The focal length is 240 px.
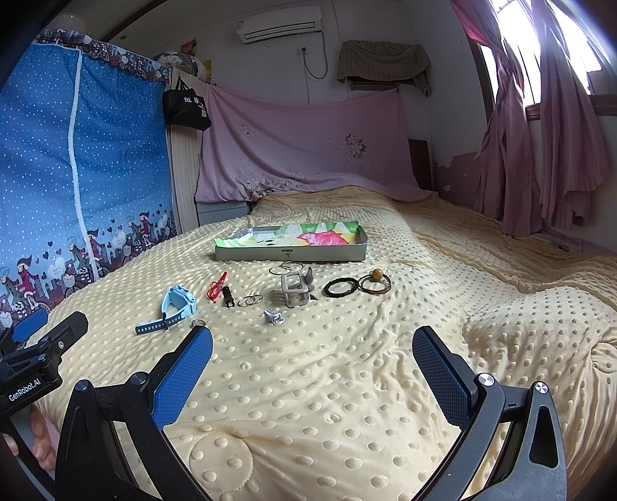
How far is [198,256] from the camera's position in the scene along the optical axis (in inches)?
22.10

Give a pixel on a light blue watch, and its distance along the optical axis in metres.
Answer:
(177,306), 0.341 metres

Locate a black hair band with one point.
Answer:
(339, 288)

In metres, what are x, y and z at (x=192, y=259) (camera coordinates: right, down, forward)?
(-0.293, -0.001, 0.541)

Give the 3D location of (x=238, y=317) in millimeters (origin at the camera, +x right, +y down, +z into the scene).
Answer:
(-99, 80, 313)

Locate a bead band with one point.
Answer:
(376,283)

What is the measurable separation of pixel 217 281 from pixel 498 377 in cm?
44.9

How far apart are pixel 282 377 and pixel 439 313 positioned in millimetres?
234

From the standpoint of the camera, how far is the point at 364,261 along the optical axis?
48.2 cm

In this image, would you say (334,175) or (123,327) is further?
(334,175)

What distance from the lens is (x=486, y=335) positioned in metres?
0.23

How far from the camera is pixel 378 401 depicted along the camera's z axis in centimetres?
17.6

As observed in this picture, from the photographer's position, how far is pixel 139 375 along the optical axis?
0.06 metres

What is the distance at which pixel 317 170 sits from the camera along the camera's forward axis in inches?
67.65

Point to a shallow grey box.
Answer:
(291, 243)

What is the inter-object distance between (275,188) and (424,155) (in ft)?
4.21

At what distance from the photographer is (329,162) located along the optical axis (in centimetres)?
178.5

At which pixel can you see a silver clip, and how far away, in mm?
[273,317], 293 mm

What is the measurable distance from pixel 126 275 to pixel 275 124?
5.813 ft

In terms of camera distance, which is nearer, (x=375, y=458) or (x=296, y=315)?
(x=375, y=458)

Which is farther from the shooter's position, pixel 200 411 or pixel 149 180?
pixel 149 180

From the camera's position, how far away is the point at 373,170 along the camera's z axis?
1773 mm
